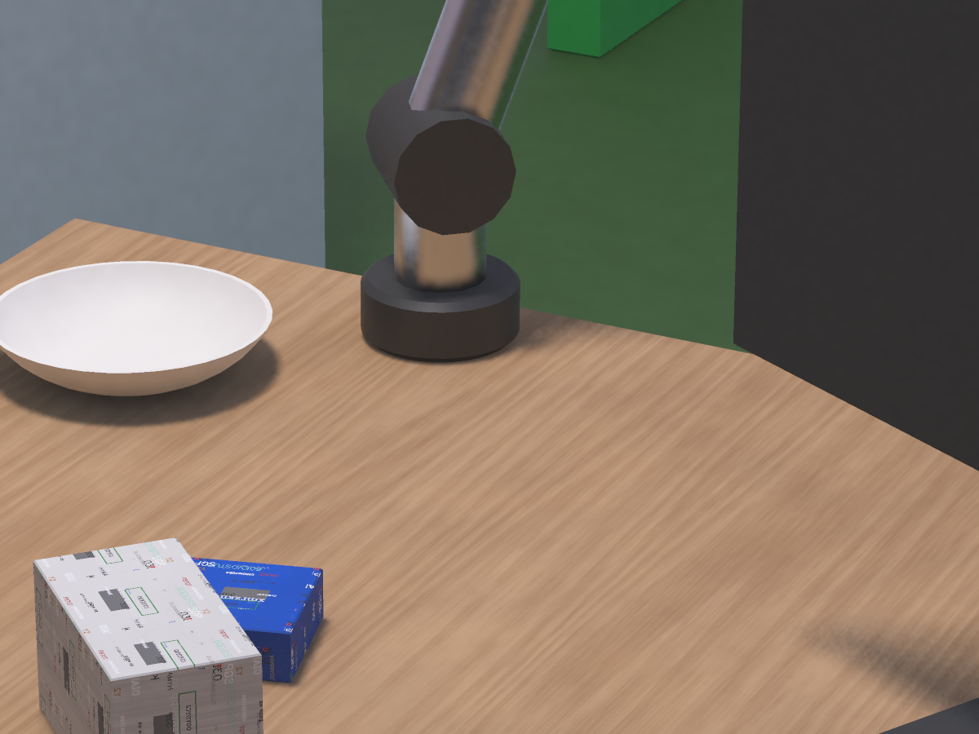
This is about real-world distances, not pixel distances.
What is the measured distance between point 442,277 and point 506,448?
136mm

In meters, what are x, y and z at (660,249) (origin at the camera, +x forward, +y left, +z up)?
(4.299, -0.167, 0.115)

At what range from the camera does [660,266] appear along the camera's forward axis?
4.261m

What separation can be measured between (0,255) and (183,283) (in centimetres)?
100.9

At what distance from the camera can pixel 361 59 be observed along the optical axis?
15.747 feet

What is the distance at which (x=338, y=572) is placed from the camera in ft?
7.023

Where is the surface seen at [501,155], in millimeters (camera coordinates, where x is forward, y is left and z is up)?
(2338, -6, 113)

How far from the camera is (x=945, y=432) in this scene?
1925 millimetres

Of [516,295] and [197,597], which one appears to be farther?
[516,295]

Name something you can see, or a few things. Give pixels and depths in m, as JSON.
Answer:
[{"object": "box", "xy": [141, 646], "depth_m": 1.904}]

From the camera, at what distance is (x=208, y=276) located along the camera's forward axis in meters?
2.410

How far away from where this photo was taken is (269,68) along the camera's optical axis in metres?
3.738

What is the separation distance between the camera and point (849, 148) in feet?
6.343

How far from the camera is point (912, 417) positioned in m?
1.942

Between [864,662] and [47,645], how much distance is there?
15.06 inches

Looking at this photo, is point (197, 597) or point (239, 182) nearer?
point (197, 597)

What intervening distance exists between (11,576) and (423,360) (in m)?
0.326
